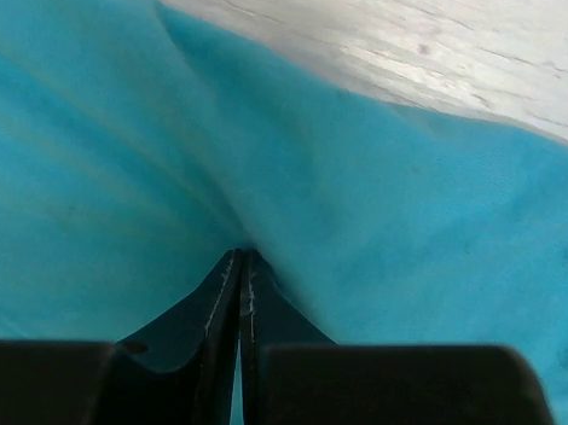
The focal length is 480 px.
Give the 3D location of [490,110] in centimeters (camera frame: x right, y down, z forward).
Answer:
(5.9, -3.0, 13.9)

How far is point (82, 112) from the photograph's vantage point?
0.434ft

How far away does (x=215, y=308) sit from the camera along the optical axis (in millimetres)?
96

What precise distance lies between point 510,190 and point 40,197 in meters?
0.139

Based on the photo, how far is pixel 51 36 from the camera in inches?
4.99

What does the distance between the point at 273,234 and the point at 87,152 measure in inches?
2.35

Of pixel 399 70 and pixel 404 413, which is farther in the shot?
pixel 399 70

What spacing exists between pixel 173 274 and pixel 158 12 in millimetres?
77

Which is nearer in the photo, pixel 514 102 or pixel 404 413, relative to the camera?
pixel 404 413

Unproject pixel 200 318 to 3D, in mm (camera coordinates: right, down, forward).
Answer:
(-16, 20, 91)

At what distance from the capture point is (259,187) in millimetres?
136

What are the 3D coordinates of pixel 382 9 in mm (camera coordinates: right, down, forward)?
(27, -56, 131)

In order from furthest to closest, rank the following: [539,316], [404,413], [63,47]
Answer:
[539,316], [63,47], [404,413]

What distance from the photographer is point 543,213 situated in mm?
141

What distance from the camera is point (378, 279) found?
143 millimetres

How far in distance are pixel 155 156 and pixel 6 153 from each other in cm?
4.6

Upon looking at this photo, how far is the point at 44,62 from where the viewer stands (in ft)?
0.420

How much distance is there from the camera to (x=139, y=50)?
0.417 ft

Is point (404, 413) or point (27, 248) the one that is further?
point (27, 248)

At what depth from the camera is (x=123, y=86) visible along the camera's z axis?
130 mm

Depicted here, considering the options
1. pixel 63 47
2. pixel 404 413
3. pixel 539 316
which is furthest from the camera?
pixel 539 316

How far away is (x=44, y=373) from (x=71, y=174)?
0.118 m

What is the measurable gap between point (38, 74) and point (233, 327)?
91mm
